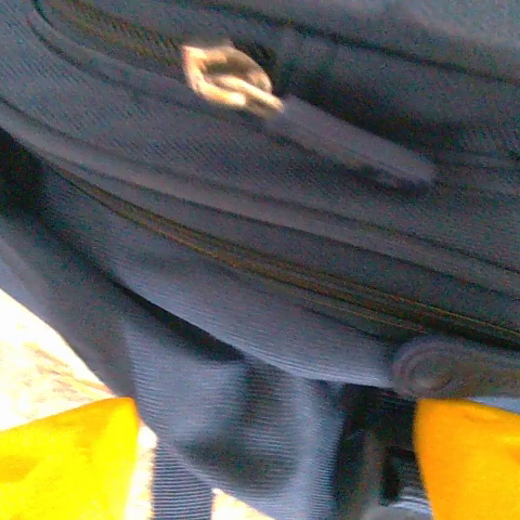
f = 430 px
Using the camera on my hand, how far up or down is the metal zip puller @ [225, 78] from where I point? 6.9 cm up
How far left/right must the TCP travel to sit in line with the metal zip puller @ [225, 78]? 0.8 cm left
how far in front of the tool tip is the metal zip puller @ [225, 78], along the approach roughly 0.7 cm
